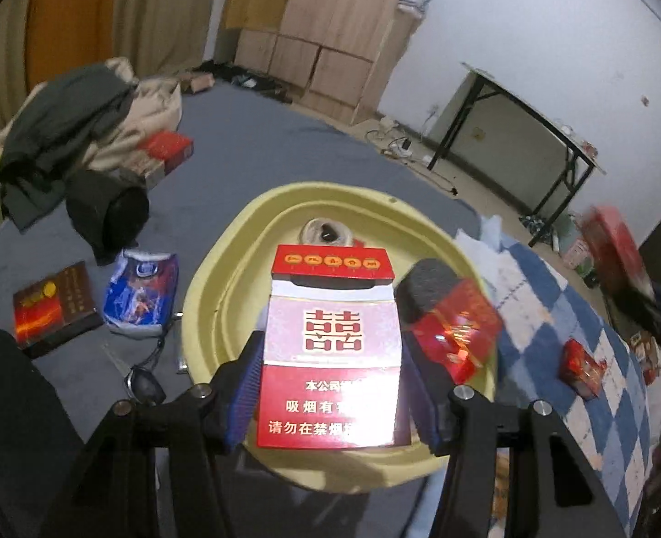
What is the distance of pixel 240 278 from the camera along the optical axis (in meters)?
0.203

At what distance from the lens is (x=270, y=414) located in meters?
0.089

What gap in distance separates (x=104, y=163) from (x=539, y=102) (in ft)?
6.605

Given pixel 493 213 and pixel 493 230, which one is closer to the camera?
pixel 493 230

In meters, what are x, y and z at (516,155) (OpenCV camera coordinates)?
(1.230, -0.739, 1.461)

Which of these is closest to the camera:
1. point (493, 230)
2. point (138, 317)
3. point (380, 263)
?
point (380, 263)

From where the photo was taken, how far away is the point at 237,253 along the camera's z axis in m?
0.209

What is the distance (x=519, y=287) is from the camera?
1.021 ft

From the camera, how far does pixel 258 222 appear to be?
0.758 feet

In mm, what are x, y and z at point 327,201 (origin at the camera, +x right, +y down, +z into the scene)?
(-3, -68, 278)

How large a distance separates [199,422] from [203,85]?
1.675ft

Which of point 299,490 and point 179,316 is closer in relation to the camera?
point 299,490

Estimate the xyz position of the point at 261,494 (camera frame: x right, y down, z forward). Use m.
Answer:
(-0.044, 0.146, 0.136)

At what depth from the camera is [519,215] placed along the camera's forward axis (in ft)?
5.220

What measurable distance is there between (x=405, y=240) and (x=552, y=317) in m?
0.248

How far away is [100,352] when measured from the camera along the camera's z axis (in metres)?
0.150

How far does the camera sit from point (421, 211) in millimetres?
349

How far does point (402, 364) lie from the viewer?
10.3cm

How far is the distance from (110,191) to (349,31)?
5.302ft

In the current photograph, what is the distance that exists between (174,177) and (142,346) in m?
0.191

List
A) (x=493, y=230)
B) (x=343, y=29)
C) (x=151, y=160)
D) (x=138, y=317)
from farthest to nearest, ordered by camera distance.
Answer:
(x=343, y=29) > (x=493, y=230) > (x=151, y=160) > (x=138, y=317)

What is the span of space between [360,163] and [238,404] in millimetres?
361

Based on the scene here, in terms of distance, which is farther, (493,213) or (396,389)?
(493,213)
